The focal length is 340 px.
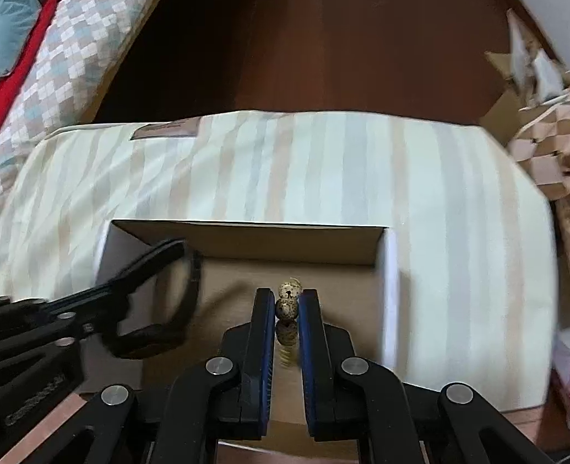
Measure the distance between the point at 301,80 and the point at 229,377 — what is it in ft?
3.038

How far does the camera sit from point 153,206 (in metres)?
0.270

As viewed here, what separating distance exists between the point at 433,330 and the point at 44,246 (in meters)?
0.358

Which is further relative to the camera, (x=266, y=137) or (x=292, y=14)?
(x=292, y=14)

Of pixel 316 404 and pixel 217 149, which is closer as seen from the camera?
pixel 316 404

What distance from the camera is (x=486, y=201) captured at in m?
0.217

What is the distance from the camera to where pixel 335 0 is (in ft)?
3.255

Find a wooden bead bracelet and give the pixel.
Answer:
(288, 298)

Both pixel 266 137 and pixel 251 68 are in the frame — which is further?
pixel 251 68

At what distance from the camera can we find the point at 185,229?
20.5 centimetres

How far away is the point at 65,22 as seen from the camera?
43.5cm

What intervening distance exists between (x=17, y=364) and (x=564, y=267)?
699 millimetres

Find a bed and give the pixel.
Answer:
(29,20)

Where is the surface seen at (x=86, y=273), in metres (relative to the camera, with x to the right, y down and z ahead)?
(-0.171, 0.038, 0.256)

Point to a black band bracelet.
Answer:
[191,290]

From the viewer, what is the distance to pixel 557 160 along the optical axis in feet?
1.209

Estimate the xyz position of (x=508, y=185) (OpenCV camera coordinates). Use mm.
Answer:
(166, -32, 212)

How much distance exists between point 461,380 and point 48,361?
0.228 meters

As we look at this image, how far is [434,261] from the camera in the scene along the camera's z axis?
218 millimetres

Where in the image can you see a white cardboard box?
(390, 279)

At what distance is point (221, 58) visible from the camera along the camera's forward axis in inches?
38.36
